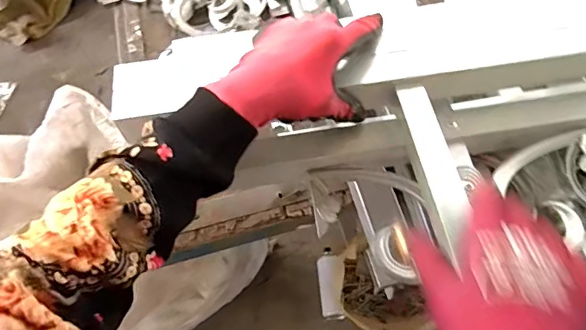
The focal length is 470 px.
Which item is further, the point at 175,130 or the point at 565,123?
the point at 565,123

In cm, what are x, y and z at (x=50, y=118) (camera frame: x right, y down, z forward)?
(-33.0, -6.4, 63.9)

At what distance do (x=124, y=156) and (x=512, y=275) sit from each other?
260 millimetres

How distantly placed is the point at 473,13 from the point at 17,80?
1728mm

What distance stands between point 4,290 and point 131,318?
519mm

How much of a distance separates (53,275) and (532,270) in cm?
28.0

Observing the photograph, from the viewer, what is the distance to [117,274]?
0.313 meters

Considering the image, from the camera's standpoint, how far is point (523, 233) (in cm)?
27.7

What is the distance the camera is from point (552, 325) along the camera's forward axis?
24.4cm

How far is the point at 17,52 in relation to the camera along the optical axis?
1744 mm

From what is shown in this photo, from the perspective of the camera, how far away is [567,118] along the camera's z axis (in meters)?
0.447

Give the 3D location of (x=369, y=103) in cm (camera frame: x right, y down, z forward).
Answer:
(7.1, -5.7, 43.4)

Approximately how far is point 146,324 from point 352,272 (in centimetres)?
37.9

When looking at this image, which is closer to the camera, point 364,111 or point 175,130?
point 175,130

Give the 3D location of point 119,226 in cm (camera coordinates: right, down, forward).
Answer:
(-11.7, 4.2, 32.0)

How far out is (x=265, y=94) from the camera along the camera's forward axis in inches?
14.04

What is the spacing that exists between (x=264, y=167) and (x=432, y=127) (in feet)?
0.507

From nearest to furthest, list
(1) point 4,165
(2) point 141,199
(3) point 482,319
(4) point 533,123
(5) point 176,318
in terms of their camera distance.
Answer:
1. (3) point 482,319
2. (2) point 141,199
3. (4) point 533,123
4. (1) point 4,165
5. (5) point 176,318

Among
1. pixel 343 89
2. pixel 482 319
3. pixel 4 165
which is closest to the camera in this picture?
pixel 482 319

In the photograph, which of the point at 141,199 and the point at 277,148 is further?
the point at 277,148

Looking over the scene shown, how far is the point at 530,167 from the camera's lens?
1.545 ft

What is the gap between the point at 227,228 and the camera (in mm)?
581

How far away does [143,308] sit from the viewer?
75.4 centimetres
